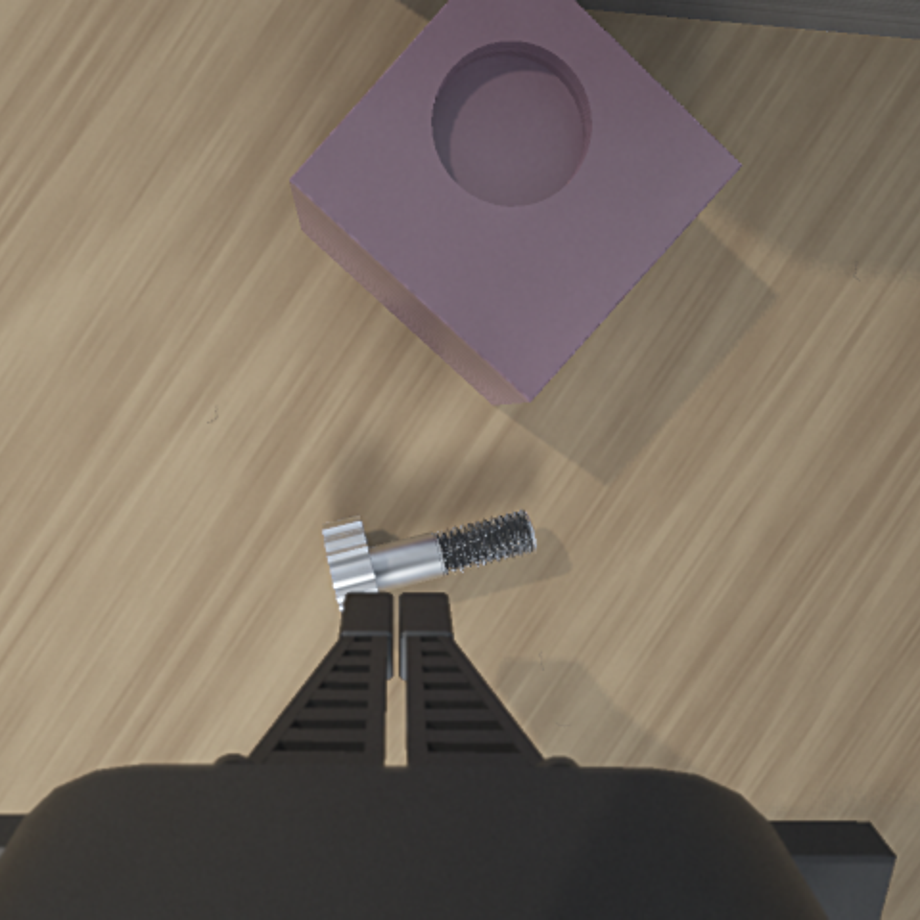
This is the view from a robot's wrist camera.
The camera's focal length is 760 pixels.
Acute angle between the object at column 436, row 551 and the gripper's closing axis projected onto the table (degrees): 14
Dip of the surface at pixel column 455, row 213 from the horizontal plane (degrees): 0
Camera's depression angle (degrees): 81
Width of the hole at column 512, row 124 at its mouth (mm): 34
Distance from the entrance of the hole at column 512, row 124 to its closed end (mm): 6
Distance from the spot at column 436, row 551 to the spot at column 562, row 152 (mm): 95
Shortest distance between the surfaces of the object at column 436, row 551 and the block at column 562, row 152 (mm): 26
